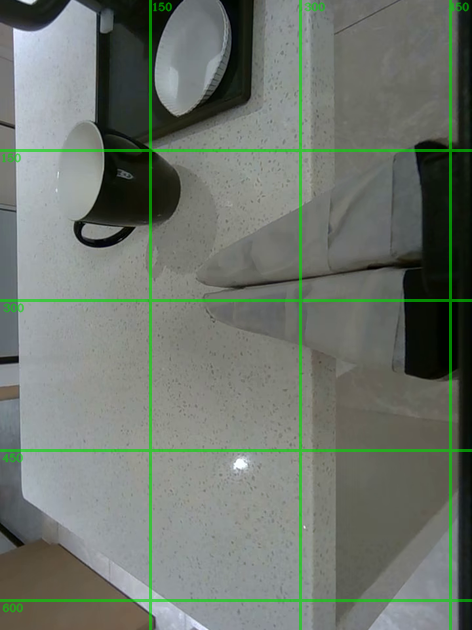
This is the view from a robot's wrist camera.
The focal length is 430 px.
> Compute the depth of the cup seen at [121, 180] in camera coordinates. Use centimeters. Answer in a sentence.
The range from the camera to the cup seen at [121, 180] is 38.5 centimetres.
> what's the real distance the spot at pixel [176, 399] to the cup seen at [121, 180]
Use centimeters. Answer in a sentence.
The vector from the spot at pixel [176, 399] to the cup seen at [121, 180] has a length of 22.7 centimetres.
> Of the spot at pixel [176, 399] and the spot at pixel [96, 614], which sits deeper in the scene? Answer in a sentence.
Looking at the spot at pixel [176, 399] and the spot at pixel [96, 614], the one further back is the spot at pixel [96, 614].
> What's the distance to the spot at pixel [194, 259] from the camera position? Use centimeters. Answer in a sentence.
The spot at pixel [194, 259] appears at a camera distance of 43.8 centimetres.
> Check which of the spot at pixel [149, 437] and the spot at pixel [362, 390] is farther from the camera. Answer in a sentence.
Given the spot at pixel [149, 437] and the spot at pixel [362, 390], the farther one from the lens is the spot at pixel [362, 390].
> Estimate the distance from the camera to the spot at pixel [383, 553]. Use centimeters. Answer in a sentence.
The scene depth at the spot at pixel [383, 553] is 45.9 centimetres.
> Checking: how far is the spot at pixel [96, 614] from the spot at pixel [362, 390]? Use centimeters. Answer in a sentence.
The distance separating the spot at pixel [96, 614] and the spot at pixel [362, 390] is roughly 166.4 centimetres.
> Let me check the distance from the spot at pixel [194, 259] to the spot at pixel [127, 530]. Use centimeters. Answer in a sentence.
Going straight from the spot at pixel [194, 259] to the spot at pixel [127, 530] covers 35.2 centimetres.
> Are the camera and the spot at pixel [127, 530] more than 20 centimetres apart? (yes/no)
yes
